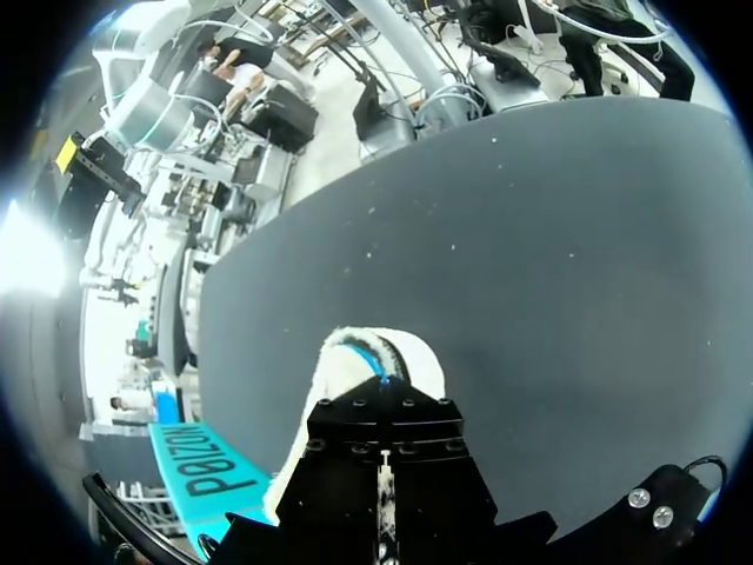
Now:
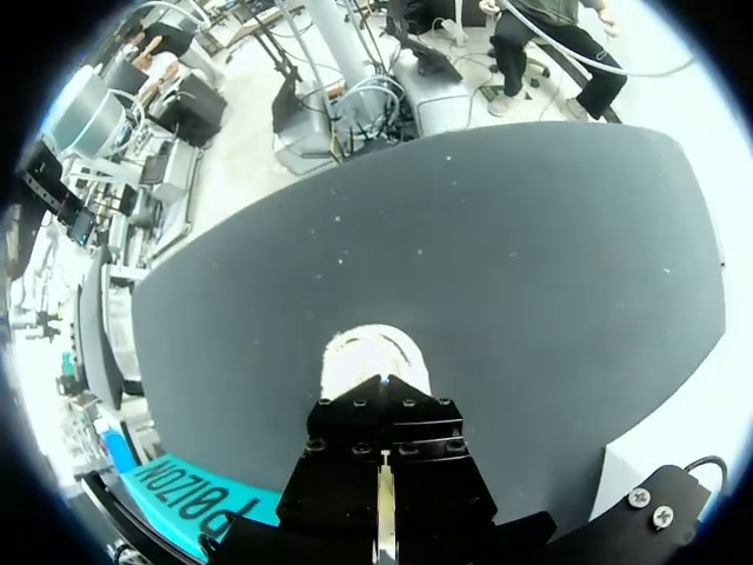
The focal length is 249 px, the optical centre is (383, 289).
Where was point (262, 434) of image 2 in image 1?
[279, 420]
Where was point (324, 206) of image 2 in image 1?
[366, 199]
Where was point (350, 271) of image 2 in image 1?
[381, 265]
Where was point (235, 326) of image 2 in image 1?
[277, 312]
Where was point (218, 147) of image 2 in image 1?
[310, 154]
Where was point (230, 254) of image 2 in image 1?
[283, 244]
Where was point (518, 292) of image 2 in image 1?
[574, 306]
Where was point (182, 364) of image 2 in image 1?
[231, 341]
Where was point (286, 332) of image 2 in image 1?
[315, 323]
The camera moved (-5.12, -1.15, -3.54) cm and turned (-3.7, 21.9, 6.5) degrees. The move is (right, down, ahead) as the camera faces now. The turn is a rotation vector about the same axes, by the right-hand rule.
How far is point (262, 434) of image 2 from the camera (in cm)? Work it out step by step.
Match in image 1: (279, 420)
Lens distortion: too large to triangulate
Depth by eye: about 23.9 cm
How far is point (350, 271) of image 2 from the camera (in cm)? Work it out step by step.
Match in image 1: (381, 265)
Lens distortion: small
Without the rotation = (381, 265) rotated by (3.7, -21.9, -6.5) degrees = (276, 252)
Parallax in x = 276 - 350 = -74 px
Pixels from centre = 276 - 383 = -107 px
Depth = (focal length * move right - pixels from centre * move ahead) / parallax = (249 * (-5.12) - (-107) * (-3.54)) / (-74) = (-1274.88 - 378.78) / (-74) = -1653.66 / (-74) = 22.3 cm
